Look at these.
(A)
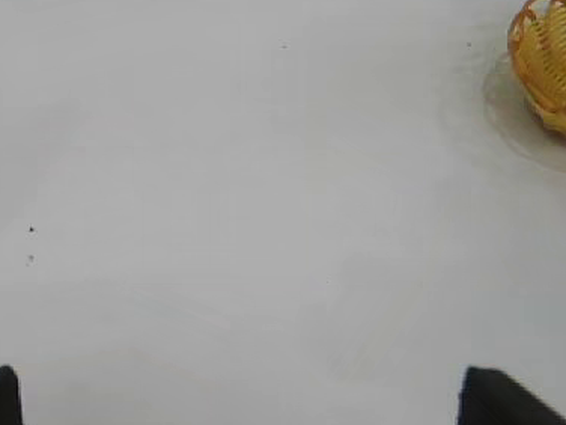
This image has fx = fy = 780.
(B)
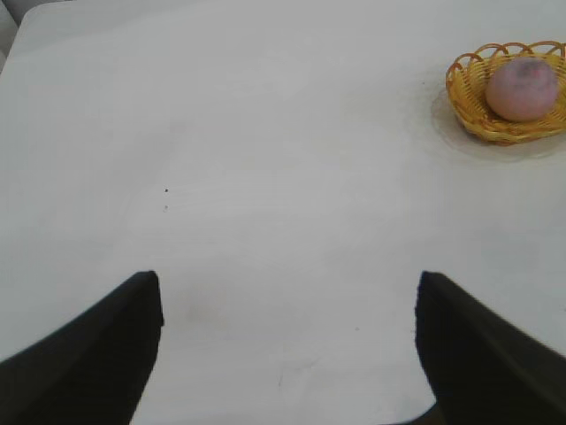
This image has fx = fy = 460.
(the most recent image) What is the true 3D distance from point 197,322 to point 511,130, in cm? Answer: 33.1 cm
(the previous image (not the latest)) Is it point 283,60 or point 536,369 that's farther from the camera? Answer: point 283,60
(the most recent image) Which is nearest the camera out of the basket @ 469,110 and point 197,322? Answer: point 197,322
